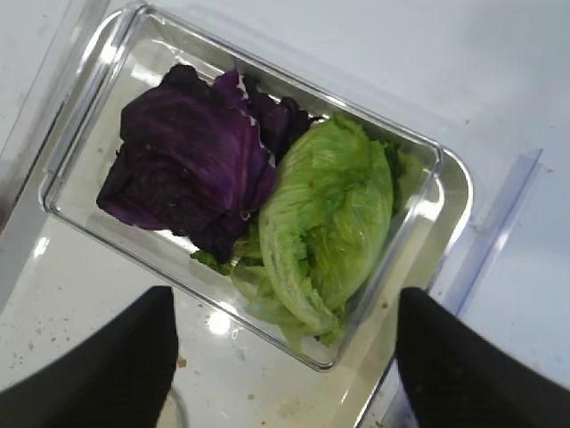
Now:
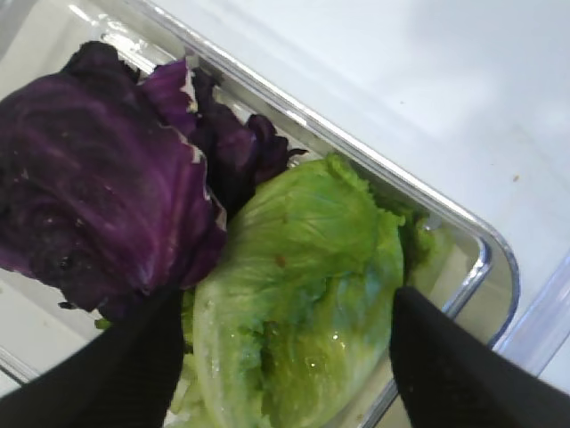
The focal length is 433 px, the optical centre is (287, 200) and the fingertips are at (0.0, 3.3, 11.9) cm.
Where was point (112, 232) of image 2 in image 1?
[206, 174]
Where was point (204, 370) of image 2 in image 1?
[270, 264]
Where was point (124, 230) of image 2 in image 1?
[213, 172]
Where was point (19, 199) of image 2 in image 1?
[141, 167]
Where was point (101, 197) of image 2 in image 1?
[197, 154]
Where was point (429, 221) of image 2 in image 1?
[405, 146]
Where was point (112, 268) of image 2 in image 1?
[206, 201]
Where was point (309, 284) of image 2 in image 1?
[332, 196]
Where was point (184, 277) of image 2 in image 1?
[252, 202]
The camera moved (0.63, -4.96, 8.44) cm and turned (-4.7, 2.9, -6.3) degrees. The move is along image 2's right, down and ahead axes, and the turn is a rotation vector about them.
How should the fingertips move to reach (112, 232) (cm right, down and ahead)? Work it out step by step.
Match in image 1: (206, 174)
Lens distortion: small
Without the rotation = (206, 174) rotated by (4.7, -2.9, 6.3) degrees = (188, 128)
Disparity in y = 128 - 232 = -104 px
Pixels from centre = 128 - 200 = -72 px
Depth = (focal length * move down - pixels from centre * move ahead) / disparity = (433 * (-4.96) - (-72) * 8.44) / (-104) = (-2147.68 - (-607.68)) / (-104) = -1540 / (-104) = 14.8 cm
Right of the camera = (x - centre x) * depth / focal length = (112 - 287) * 14.8 / 433 = -6.0 cm
Down from the camera = (y - centre y) * depth / focal length = (232 - 200) * 14.8 / 433 = 1.1 cm
From the fingertips = (right, down, depth) - fingertips = (-6.0, 1.1, 14.8) - (0.0, 3.3, 11.9) = (-6.0, -2.2, 2.9) cm
Between the fingers? no
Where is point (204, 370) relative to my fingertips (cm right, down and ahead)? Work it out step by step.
Match in image 1: (270, 264)
Lens distortion: small
Without the rotation = (270, 264) rotated by (4.7, -2.9, 6.3) degrees = (243, 225)
Disparity in y = 225 - 370 = -145 px
Pixels from centre = 225 - 200 = 25 px
Depth = (focal length * move down - pixels from centre * move ahead) / disparity = (433 * (-4.96) - 25 * 8.44) / (-145) = (-2147.68 - 211) / (-145) = -2358.68 / (-145) = 16.3 cm
Right of the camera = (x - centre x) * depth / focal length = (204 - 287) * 16.3 / 433 = -3.1 cm
Down from the camera = (y - centre y) * depth / focal length = (370 - 200) * 16.3 / 433 = 6.4 cm
From the fingertips = (right, down, depth) - fingertips = (-3.1, 6.4, 16.3) - (0.0, 3.3, 11.9) = (-3.1, 3.1, 4.4) cm
Between the fingers? no
